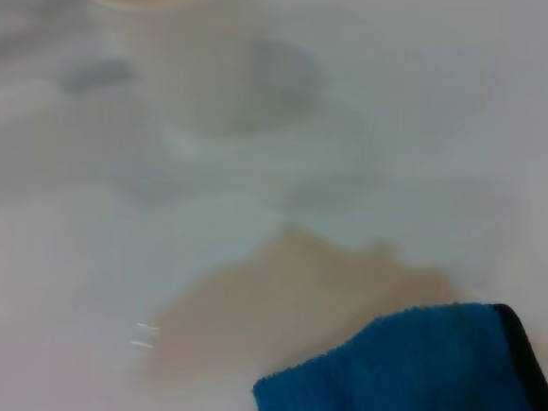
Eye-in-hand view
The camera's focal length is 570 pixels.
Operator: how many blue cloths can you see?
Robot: there is one blue cloth.
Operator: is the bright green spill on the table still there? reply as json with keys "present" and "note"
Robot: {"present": true, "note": "there is a spill, but it's brown, not bright green"}
Operator: Report the point-to-point distance between the point at (x=67, y=221) and the stain at (x=297, y=302).
Robot: 0.121 meters or so.
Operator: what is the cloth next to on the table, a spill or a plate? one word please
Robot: spill
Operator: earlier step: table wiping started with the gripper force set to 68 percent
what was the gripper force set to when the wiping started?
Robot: 68 percent
Operator: How far away does the stain at (x=297, y=302) sit from the point where this was shot?
Robot: 0.250 meters from the camera.
Operator: Compute the depth of the point at (x=421, y=33) in camera coordinates.
Robot: I'd say 0.335 meters.
